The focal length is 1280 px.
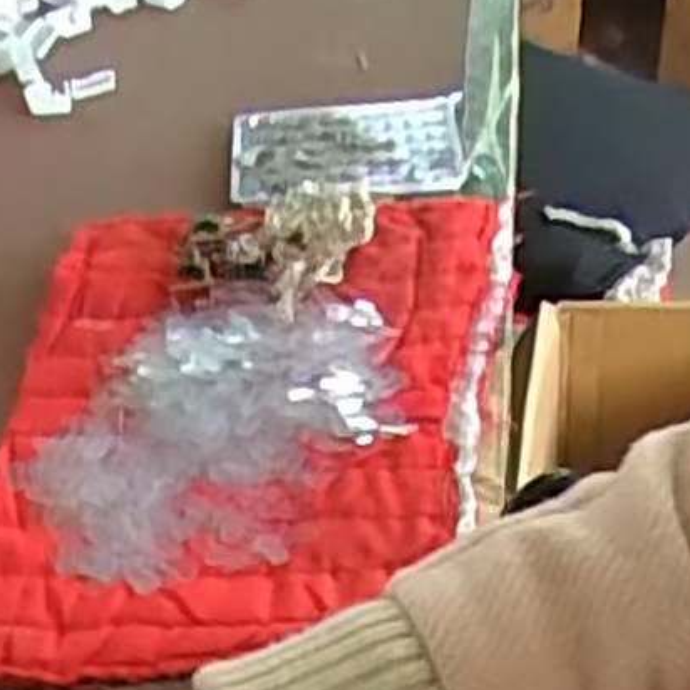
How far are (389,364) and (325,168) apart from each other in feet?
0.595

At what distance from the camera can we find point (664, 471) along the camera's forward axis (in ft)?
1.183

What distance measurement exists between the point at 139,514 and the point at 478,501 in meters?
0.142

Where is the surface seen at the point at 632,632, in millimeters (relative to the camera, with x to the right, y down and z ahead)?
(74, 74, 321)

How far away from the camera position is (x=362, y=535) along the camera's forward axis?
0.524m

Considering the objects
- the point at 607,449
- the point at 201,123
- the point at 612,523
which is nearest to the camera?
the point at 612,523

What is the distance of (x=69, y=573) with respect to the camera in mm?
511

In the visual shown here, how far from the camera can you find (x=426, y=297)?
2.088 feet

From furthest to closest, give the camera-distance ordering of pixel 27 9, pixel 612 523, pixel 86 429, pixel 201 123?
1. pixel 27 9
2. pixel 201 123
3. pixel 86 429
4. pixel 612 523

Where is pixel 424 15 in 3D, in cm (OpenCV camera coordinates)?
(5.9, -23.7, 97.6)

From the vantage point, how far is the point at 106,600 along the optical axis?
0.500m

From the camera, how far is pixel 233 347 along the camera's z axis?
60.7 cm

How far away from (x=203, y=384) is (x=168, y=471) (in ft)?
0.171

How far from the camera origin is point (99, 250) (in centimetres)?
68.4

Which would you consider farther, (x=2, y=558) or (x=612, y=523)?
(x=2, y=558)

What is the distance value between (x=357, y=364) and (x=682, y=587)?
0.942 feet

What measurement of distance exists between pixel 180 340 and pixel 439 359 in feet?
0.401

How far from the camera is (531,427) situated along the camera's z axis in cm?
102.7

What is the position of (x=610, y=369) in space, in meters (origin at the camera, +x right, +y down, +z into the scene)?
(0.210, 0.020, 1.011)

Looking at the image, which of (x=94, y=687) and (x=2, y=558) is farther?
(x=2, y=558)

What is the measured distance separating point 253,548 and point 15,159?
384mm

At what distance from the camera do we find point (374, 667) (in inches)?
12.65
